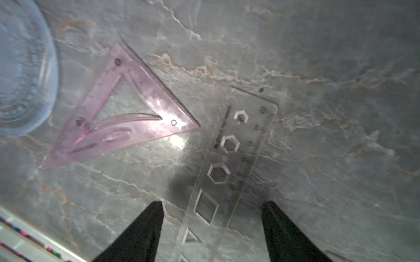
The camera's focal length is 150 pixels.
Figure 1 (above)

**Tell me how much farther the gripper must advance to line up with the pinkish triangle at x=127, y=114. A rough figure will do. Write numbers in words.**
Thirty millimetres.

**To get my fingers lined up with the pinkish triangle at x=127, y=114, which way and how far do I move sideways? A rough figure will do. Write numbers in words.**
Left by fifty-seven millimetres.

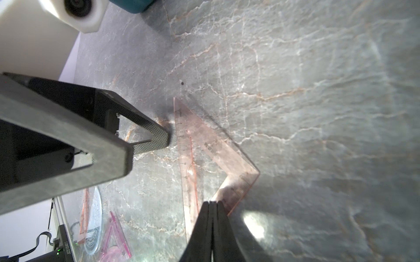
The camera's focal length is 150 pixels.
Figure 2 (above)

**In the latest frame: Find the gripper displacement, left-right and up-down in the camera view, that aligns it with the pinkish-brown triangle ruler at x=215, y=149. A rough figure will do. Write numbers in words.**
Right by three millimetres, then up by twenty-six millimetres.

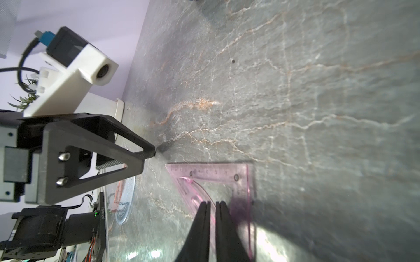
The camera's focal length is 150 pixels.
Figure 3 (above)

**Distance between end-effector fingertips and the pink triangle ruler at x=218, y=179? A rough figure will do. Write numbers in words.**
Twenty-two millimetres.

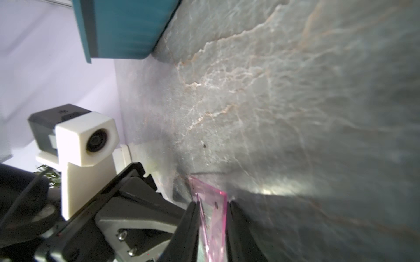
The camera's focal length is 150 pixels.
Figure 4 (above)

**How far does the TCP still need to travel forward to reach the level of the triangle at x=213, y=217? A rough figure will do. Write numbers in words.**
Twelve millimetres.

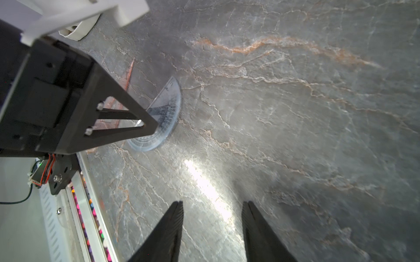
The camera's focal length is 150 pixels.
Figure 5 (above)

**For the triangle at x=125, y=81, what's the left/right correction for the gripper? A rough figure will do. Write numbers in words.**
Left by one hundred forty millimetres.

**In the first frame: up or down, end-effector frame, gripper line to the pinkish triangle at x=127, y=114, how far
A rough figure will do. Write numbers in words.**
Up by fifty-one millimetres.

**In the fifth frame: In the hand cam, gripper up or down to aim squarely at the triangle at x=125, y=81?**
Up.

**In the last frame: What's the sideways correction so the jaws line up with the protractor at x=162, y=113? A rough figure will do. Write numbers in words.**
Left by sixty-three millimetres.

